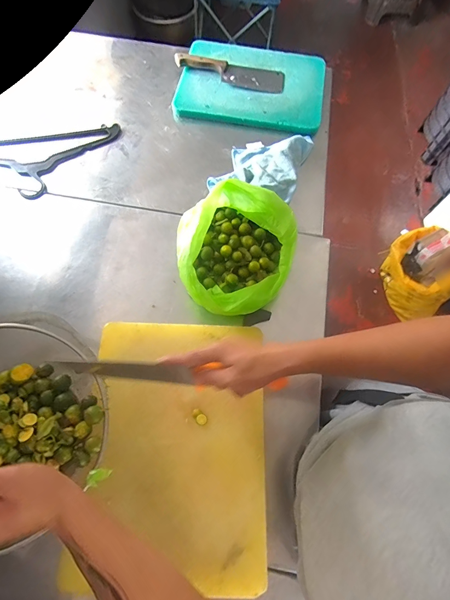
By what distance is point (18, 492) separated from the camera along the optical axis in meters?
0.315

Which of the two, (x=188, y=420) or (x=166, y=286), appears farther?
(x=166, y=286)

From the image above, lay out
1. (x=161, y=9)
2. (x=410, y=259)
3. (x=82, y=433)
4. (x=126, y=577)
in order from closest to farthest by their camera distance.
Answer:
1. (x=126, y=577)
2. (x=82, y=433)
3. (x=410, y=259)
4. (x=161, y=9)

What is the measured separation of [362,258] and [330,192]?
41.4 centimetres

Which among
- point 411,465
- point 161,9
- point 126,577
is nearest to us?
point 411,465

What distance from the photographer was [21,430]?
0.448 meters

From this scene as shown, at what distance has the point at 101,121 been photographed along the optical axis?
799 millimetres

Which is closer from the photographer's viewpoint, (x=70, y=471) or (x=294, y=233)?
(x=70, y=471)

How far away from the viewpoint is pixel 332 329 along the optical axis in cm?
157.7

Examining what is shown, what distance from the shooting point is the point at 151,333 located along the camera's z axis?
0.573 metres

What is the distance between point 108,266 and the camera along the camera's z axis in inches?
25.63

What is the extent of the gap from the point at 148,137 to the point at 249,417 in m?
0.711

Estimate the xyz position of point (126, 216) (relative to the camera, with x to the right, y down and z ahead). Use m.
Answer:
(-0.221, -0.188, 0.695)

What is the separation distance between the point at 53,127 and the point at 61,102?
0.289ft

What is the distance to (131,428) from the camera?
1.700 feet

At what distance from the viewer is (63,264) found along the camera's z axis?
651 mm

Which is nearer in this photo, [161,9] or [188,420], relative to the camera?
[188,420]

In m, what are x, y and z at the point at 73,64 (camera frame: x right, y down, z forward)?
(-0.418, -0.650, 0.852)

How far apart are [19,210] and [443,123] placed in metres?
2.035

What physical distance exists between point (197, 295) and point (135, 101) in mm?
637

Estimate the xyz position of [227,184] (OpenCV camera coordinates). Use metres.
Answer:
(0.005, -0.216, 0.579)

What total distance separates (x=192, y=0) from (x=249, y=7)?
1.102ft

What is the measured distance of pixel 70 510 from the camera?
0.327m
